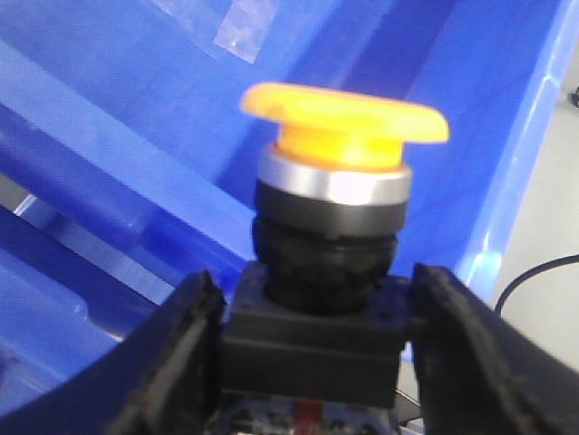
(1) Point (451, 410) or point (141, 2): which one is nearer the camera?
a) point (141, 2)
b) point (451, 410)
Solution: b
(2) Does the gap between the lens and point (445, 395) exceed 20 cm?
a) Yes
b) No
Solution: b
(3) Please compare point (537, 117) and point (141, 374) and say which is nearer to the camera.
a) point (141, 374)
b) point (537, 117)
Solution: a
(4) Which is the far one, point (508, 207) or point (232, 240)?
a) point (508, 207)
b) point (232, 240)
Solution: a
